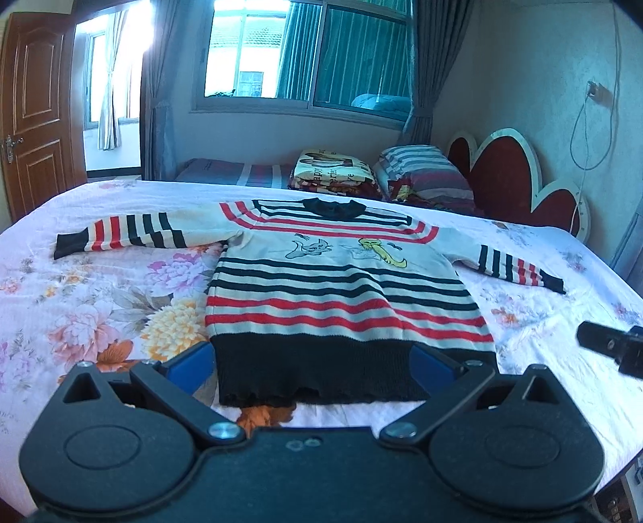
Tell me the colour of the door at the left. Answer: The door at the left is brown.
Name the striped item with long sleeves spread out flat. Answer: It is a sweater.
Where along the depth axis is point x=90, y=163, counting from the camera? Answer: 2.723 m
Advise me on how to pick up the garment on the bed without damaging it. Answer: Grip the fabric gently and lift it slowly so the knit doesn't snag or stretch.
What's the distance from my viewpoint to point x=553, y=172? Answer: 1.126 m
